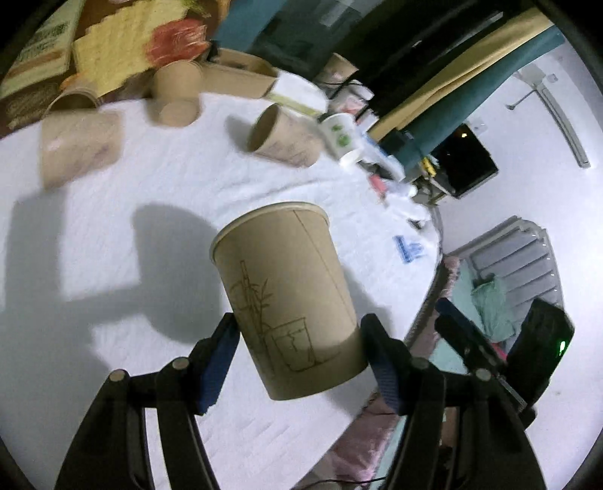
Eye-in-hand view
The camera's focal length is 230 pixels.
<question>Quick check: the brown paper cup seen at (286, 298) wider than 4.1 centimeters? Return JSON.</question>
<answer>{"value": true}</answer>
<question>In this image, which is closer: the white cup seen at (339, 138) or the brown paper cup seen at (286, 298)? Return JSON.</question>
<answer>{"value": "brown paper cup"}</answer>
